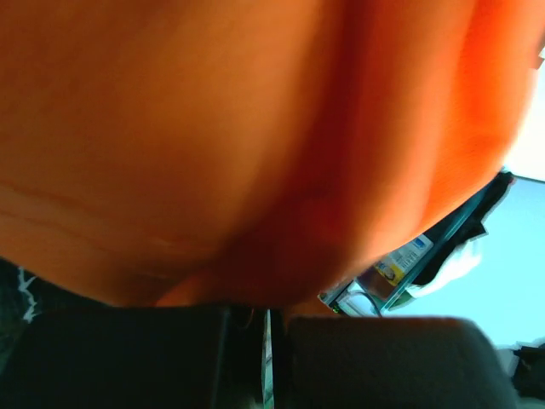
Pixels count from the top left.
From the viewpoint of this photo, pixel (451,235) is 20.4 in away.
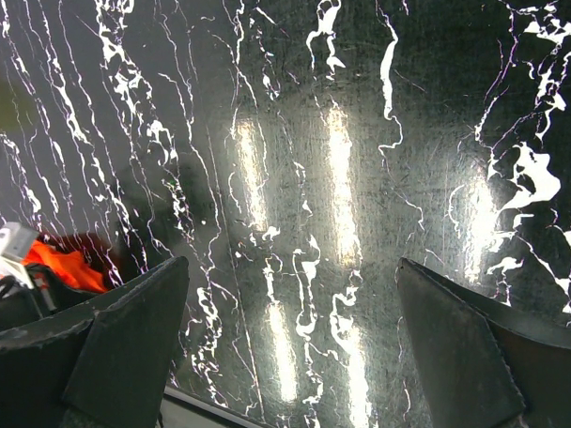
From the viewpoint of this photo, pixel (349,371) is 14.3 in away.
